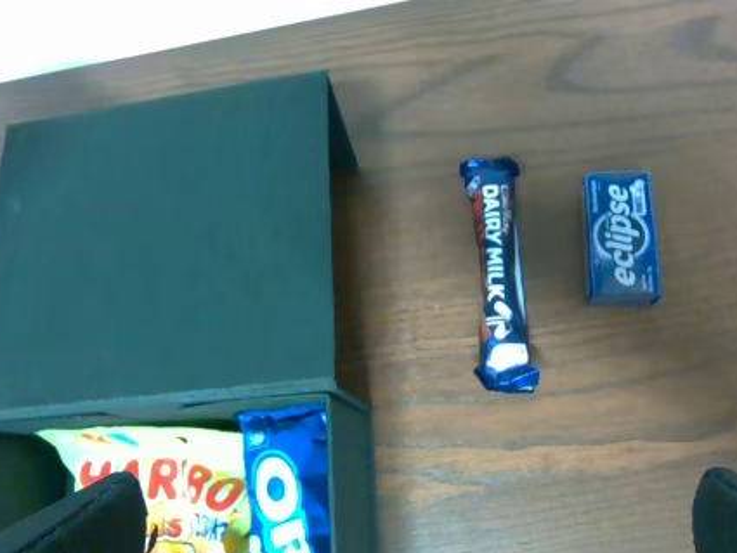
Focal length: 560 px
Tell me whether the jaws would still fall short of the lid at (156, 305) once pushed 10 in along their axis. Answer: no
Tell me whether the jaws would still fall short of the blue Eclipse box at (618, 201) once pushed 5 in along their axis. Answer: yes
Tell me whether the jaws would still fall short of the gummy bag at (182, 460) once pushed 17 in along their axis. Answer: no
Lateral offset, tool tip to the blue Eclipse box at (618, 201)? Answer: right: 11.9 cm
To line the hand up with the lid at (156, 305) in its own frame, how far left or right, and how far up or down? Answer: left: 13.1 cm, down: 4.6 cm
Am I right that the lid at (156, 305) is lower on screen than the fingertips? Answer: no
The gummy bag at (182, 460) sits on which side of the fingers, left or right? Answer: left
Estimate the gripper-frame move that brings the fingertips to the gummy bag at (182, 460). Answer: left: 12.8 cm, down: 13.4 cm, forward: 17.5 cm
